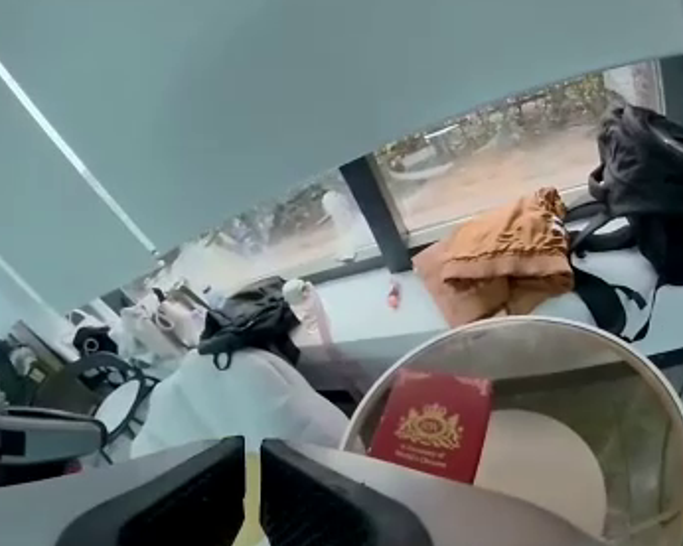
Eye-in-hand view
How far is the spot at pixel 379,69 from me, looking through this camera? Tell me briefly.

Its depth is about 22.9 inches.

Between the spot at pixel 105,249 and the spot at pixel 379,69, how far is it? Tell me briefly.

Close to 50.4 inches.

Please compare the book located at 433,426 and the spot at pixel 93,54 and say which is nearer to the camera. Tell me briefly.

Should be the book located at 433,426.

What's the camera depth reading for the spot at pixel 38,196? Tell me briefly.

About 35.6 inches from the camera.

is the spot at pixel 105,249 further away than 99 inches from cam

No.

Determine the distance from the book located at 433,426 to the spot at pixel 421,211. Tell me briefly.

My estimate is 29.8 inches.

distance camera the spot at pixel 512,361
Tell me briefly.

The depth is 24.2 inches.

If you measured straight from the spot at pixel 172,316 to the spot at pixel 93,54 with a ruler, what would you get? Tell me briefly.

Around 38.6 inches.

